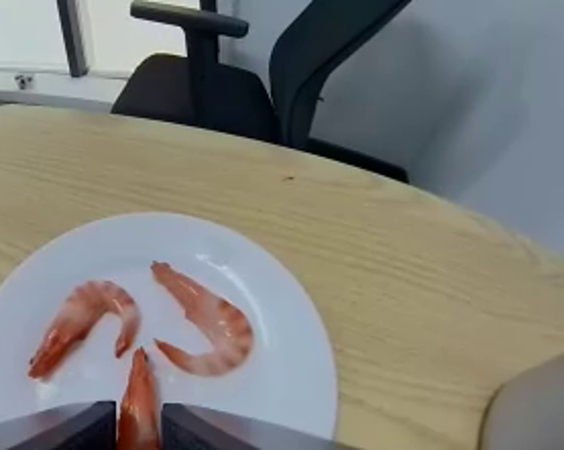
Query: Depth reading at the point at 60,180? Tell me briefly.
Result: Maybe 0.163 m.
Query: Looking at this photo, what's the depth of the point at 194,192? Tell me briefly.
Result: About 0.187 m.
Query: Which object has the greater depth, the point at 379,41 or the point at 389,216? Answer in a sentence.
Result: I'd go with the point at 379,41.
